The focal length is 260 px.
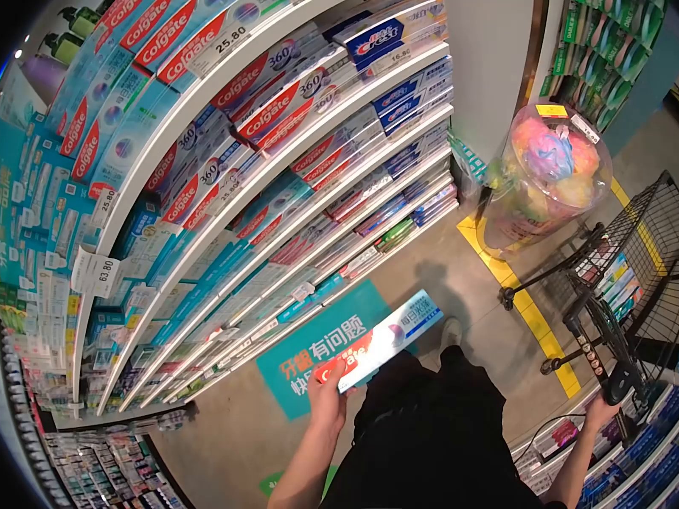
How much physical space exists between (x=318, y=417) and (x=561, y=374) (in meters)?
1.40

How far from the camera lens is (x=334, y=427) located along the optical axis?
1.150 ft

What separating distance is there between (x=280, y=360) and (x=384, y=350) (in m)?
1.42

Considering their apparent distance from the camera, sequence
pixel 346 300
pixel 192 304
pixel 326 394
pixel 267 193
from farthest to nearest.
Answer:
1. pixel 346 300
2. pixel 192 304
3. pixel 267 193
4. pixel 326 394

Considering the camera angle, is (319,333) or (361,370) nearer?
(361,370)

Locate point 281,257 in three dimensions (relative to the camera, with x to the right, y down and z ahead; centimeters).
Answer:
(-18.8, 1.1, 82.8)

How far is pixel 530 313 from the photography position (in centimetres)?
109.2

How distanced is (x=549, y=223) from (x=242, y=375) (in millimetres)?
2006

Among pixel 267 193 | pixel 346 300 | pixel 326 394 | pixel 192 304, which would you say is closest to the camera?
pixel 326 394

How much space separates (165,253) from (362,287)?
1.15 meters

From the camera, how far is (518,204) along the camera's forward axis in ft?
1.88

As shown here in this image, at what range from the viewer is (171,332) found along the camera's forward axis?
82.5cm

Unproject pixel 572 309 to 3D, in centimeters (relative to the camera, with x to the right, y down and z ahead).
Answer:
(48.7, 11.7, 37.7)

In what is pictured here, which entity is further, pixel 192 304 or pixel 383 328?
pixel 192 304

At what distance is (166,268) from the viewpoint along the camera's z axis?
54.0 cm

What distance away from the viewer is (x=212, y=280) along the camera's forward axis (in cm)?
74.1

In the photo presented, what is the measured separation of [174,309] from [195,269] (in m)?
0.23

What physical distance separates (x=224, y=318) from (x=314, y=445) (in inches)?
31.04

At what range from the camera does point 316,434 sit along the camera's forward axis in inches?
13.22

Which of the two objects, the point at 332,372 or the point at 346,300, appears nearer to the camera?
the point at 332,372

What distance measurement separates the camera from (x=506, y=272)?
3.900ft

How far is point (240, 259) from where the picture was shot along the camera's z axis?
72.1 centimetres

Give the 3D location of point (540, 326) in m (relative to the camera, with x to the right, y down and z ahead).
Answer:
(1.073, 0.393, 1.059)
